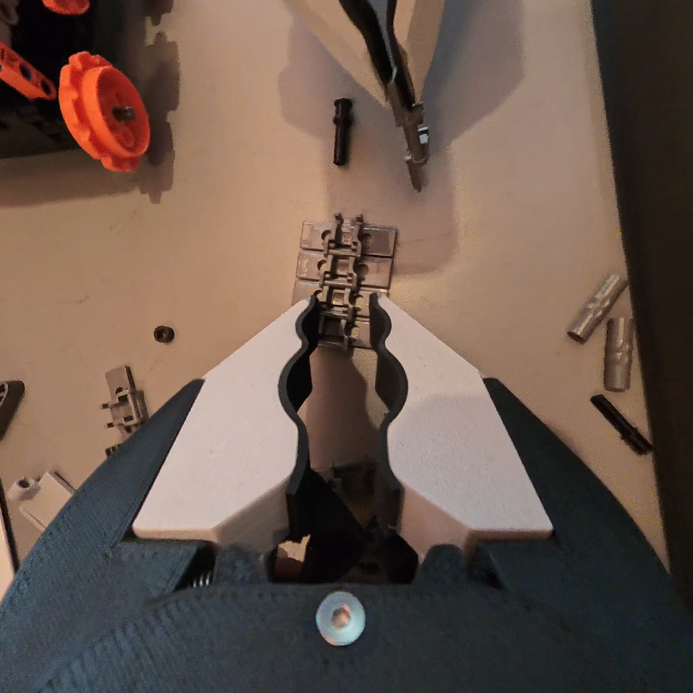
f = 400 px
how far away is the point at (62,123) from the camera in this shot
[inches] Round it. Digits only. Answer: 6
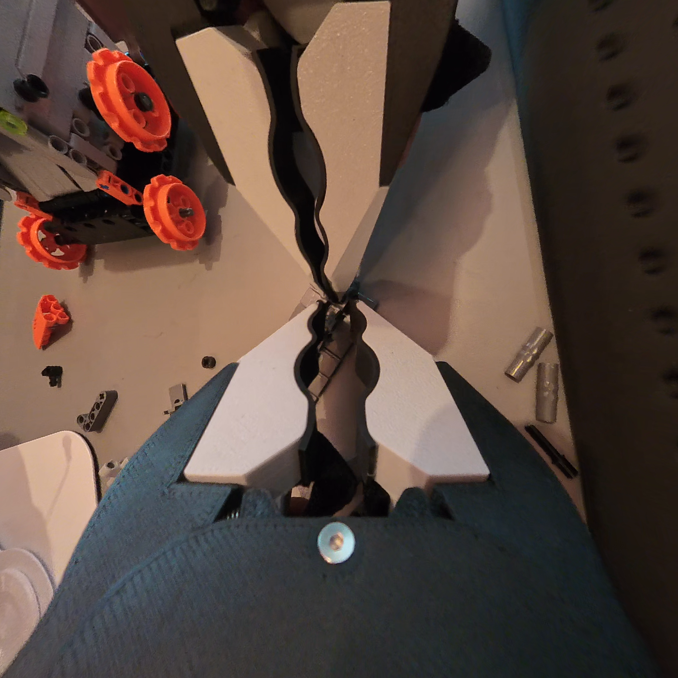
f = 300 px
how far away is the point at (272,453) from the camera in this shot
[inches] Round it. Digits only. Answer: 3
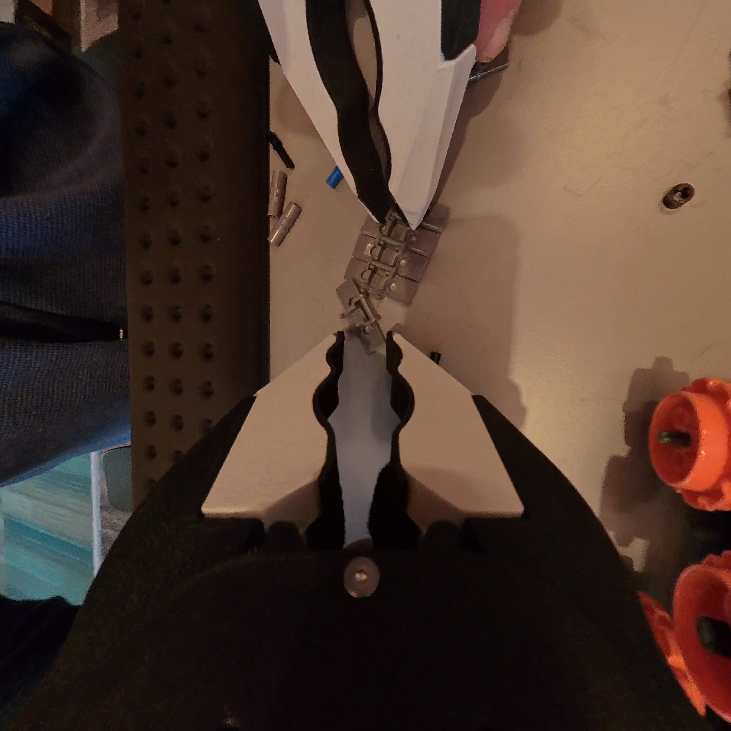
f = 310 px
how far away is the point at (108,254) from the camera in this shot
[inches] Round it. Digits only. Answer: 8
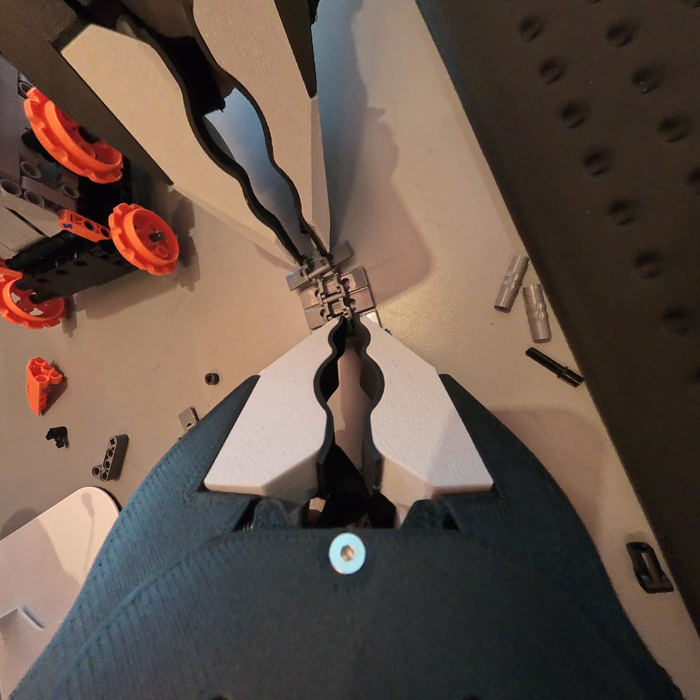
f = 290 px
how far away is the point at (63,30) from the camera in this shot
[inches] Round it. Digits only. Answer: 3
